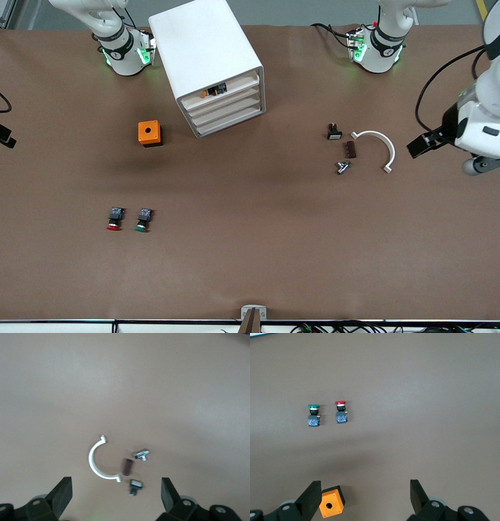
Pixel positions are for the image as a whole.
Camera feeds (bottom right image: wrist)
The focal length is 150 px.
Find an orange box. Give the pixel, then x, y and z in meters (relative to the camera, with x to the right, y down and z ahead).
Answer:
[331,501], at (-0.158, 0.262, 0.533)

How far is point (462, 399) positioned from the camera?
1.834 feet

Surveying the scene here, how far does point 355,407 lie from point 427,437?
0.295m

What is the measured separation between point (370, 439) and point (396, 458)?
0.124m

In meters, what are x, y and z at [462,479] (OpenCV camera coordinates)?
(0.338, 0.205, 0.586)

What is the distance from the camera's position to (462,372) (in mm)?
550

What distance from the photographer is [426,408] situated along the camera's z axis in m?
0.564

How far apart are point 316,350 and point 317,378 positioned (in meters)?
0.100

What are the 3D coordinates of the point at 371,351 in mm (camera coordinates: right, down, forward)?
(-17, -275, 548)

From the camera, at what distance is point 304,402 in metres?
0.567

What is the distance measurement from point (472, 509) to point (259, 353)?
744mm

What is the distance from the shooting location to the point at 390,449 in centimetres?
57.9

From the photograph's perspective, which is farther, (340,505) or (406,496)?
(406,496)

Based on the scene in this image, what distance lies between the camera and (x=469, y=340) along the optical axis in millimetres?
539

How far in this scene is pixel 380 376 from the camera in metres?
0.555

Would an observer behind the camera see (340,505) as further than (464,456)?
No

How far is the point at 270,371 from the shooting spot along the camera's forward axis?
558 millimetres

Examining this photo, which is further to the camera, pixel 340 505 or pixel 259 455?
pixel 259 455
